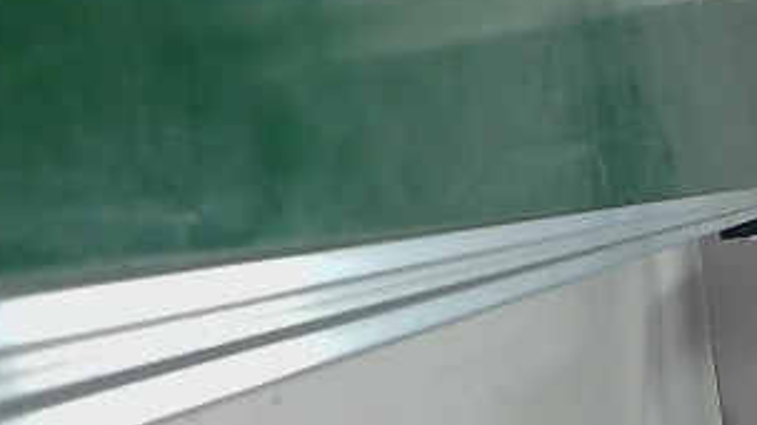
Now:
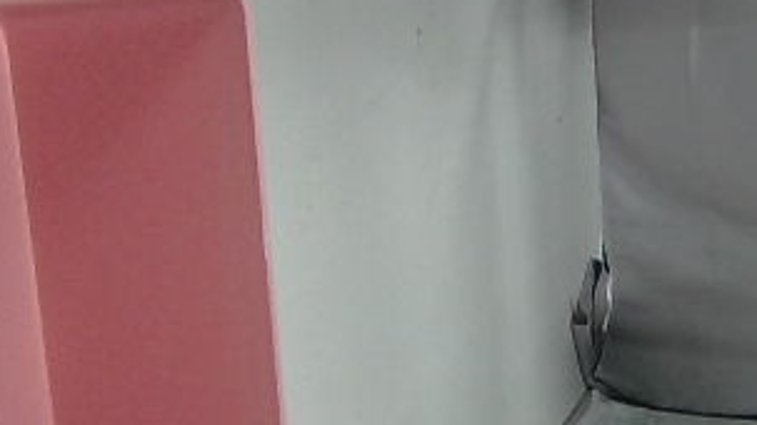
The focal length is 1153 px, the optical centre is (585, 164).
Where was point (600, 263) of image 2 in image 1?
out of view
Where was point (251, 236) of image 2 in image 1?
out of view
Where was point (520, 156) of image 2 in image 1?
out of view
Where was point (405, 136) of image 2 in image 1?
out of view
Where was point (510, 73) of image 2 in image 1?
out of view
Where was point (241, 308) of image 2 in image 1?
out of view
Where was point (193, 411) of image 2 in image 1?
out of view
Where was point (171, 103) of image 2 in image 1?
out of view
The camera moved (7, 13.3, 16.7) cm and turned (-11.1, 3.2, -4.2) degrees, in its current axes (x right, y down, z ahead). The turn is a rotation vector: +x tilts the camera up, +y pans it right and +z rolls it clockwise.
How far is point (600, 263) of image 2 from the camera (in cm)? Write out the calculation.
In image 1: out of view, so can't triangulate
Depth by eye ~ 148.9 cm
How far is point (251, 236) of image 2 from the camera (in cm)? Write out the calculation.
In image 1: out of view, so can't triangulate
Depth by eye ~ 44.3 cm
